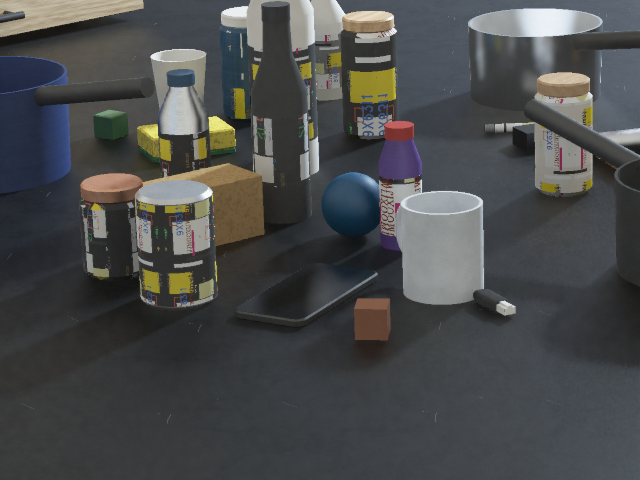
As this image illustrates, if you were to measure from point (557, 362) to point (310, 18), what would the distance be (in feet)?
2.27

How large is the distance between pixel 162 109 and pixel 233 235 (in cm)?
17.5

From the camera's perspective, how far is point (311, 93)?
257.6 centimetres

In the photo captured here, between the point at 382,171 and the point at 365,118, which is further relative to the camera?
the point at 365,118

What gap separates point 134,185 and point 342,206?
0.742 feet

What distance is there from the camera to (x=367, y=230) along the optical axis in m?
2.35

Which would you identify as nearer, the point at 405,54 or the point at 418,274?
the point at 418,274

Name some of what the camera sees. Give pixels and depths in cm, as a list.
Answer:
- jar (369, 73): 270.8 cm
- can (176, 244): 214.5 cm

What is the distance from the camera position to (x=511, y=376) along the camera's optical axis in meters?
1.97

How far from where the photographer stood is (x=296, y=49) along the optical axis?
2546mm

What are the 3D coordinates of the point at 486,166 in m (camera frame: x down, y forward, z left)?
(-0.084, 2.608, -0.190)

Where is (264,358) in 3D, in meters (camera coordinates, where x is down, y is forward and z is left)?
(0.106, 2.037, 0.050)

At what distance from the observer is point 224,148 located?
269.6 cm

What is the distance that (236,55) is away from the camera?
2807 millimetres

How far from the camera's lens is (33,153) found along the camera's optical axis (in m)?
2.58

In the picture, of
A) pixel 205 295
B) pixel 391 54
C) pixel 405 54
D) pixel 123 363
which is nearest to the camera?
pixel 123 363

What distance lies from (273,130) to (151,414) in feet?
1.80

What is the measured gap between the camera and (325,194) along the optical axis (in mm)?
2353
